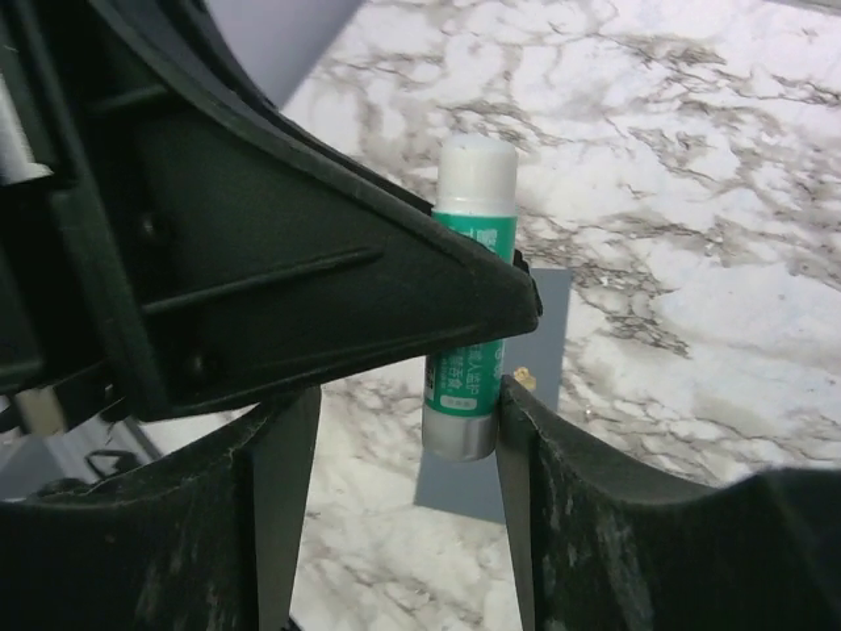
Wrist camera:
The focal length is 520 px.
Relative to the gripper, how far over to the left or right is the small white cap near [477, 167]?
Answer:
right 1.7 cm
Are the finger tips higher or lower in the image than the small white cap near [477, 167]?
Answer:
lower
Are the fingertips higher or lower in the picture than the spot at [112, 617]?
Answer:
higher
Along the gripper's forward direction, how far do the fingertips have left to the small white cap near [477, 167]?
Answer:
~1.3 cm
